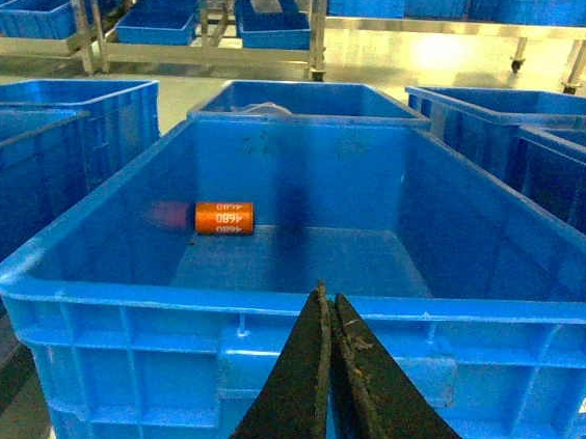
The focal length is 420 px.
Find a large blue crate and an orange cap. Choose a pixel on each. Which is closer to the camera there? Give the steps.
Large blue crate: at (477, 287), depth ≈ 35.9 cm
Orange cap: at (218, 218), depth ≈ 57.2 cm
Comparison: 35.9 < 57.2
Closer to the camera: large blue crate
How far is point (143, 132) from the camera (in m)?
0.925
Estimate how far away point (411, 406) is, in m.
0.063
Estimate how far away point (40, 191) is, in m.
0.489
